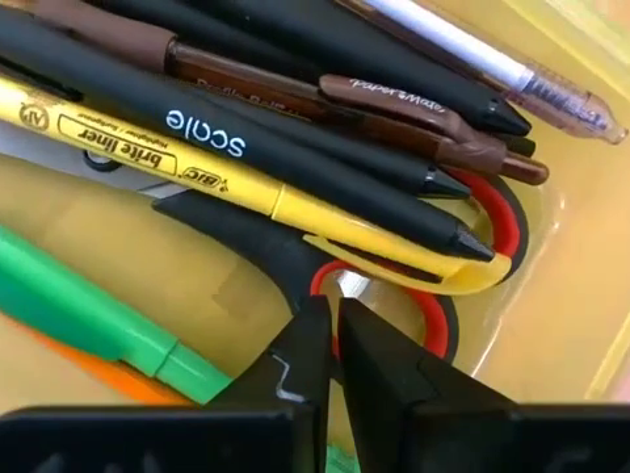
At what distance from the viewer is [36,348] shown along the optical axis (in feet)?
0.343

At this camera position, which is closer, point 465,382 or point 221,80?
point 465,382

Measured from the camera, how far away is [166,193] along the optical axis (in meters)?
0.108

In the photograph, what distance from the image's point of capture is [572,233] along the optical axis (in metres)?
0.138

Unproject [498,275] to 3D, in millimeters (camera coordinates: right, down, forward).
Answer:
(49, 10, 115)

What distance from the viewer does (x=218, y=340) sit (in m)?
0.120

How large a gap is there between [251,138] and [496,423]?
0.079 meters

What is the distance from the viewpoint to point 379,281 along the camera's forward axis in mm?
123

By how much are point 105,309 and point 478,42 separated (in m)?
0.116

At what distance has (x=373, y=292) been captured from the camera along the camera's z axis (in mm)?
122

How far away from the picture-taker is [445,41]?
0.109 metres

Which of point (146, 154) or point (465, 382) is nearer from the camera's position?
point (465, 382)

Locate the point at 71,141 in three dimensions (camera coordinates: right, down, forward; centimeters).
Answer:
(-5.7, -2.2, 9.6)

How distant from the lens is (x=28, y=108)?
9.4 centimetres

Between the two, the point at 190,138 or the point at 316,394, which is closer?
the point at 316,394

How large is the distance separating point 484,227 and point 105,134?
10.6cm

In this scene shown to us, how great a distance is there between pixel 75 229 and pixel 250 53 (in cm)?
6.6
